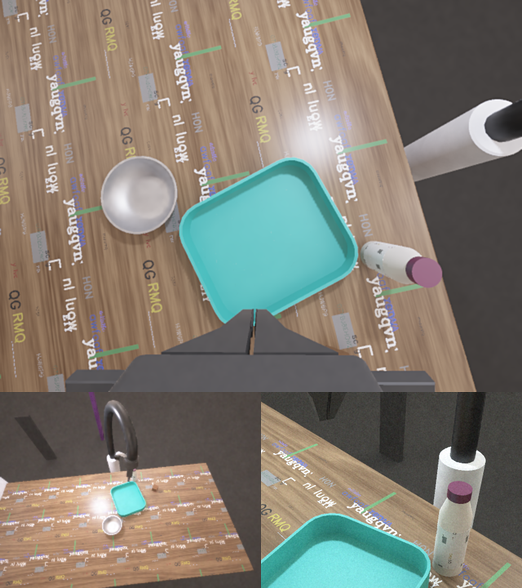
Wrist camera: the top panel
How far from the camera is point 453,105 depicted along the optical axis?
3.836 ft

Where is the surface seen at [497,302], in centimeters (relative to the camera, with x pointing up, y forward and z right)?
(-45.7, 107.4, 102.2)

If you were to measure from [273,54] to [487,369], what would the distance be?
1.49m

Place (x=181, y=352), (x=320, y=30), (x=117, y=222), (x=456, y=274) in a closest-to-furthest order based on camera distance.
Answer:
1. (x=181, y=352)
2. (x=117, y=222)
3. (x=320, y=30)
4. (x=456, y=274)

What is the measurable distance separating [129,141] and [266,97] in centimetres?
24.9

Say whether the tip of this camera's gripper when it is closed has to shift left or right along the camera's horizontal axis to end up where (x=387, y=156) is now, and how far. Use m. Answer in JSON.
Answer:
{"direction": "right", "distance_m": 0.210}

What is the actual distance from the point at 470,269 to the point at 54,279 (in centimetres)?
145.1

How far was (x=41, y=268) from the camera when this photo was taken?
0.42 m

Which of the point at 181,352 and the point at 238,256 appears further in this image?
the point at 238,256

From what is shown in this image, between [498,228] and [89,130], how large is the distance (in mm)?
1535

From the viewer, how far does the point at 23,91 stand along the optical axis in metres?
0.45

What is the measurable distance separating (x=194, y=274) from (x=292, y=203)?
196mm

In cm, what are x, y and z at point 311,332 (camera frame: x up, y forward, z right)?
(-21.1, 38.4, 7.9)

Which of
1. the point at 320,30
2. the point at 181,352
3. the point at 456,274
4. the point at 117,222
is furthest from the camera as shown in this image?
the point at 456,274

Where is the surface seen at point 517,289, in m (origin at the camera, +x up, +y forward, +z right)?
(-0.404, 1.075, 1.111)

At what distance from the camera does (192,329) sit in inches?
15.48

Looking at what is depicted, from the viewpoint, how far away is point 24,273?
0.42 meters

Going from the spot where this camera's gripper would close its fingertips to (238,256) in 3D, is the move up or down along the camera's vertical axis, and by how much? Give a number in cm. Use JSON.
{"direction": "down", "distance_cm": 3.2}

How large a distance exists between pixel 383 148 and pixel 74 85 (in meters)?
0.55

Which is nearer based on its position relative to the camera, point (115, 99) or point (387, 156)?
point (387, 156)

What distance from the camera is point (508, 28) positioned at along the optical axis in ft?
3.92

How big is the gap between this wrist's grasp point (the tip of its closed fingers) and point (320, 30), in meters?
0.47

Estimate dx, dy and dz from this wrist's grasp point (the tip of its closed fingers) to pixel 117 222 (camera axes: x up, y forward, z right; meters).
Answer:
(0.023, 0.254, -0.221)

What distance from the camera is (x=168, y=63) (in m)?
0.44

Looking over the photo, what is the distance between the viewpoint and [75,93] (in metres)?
0.45

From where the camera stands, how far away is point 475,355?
1058mm
